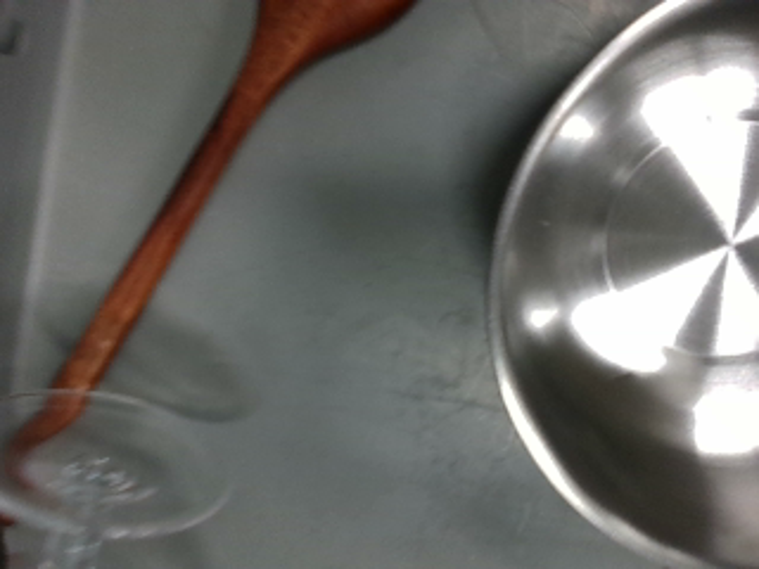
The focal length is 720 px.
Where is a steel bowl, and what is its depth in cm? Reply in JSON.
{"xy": [653, 273], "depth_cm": 18.8}
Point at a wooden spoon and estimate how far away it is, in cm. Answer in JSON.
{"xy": [202, 190], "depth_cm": 19.4}
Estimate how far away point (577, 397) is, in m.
0.19
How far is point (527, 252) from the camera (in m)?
0.19
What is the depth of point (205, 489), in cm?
21.9
